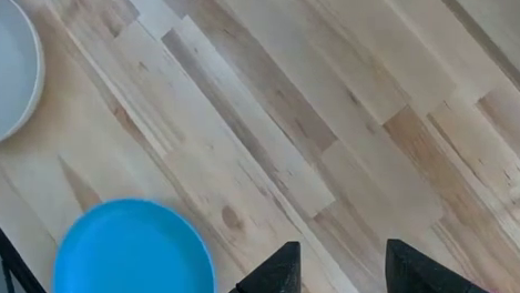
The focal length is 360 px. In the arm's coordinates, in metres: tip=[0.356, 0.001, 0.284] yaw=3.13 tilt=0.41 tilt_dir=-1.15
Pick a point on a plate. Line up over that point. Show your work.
Plate: at (134, 273)
Where the gripper would land: (367, 215)
Offset right in the image ≈ -0.275 m
Offset up in the image ≈ -0.072 m
Image right, in the arm's axes = (cos(yaw), sin(yaw)) = (cos(3.13), sin(3.13)) = (-1.000, 0.012)
Image up, in the arm's axes = (-sin(yaw), cos(yaw)) = (-0.012, -1.000)
Move = offset right × image right + offset up × image up = -0.275 × (-1.000, 0.012) + (-0.072) × (-0.012, -1.000) = (0.276, 0.069) m
New position = tip + move = (0.356, 0.001) + (0.276, 0.069) = (0.632, 0.070) m
Length of the move = √(0.276² + 0.069²) = 0.284 m
Lined up to begin with (within 0.02 m)? 0.284 ≥ 0.02, so no
